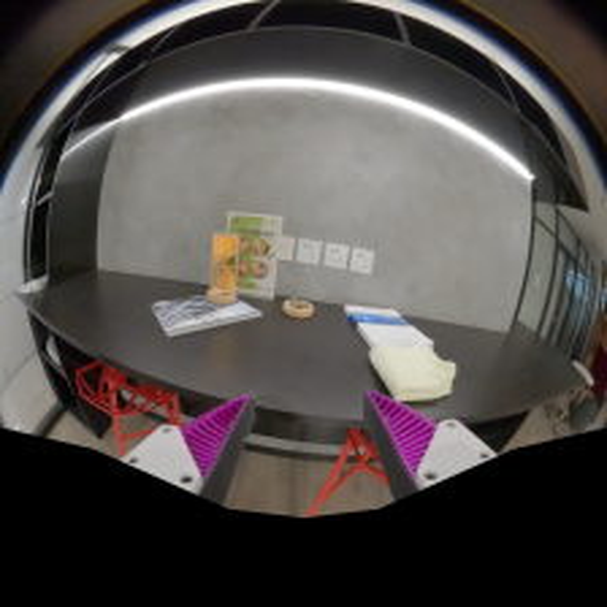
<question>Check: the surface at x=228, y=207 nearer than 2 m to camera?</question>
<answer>Yep.</answer>
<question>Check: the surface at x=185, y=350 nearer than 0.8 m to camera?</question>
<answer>Yep.</answer>
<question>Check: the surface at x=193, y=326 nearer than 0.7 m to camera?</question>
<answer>Yep.</answer>
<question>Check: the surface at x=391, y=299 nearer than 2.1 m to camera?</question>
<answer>Yep.</answer>
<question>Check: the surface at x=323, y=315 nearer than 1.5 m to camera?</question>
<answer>Yep.</answer>
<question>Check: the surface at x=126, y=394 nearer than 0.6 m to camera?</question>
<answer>Nope.</answer>
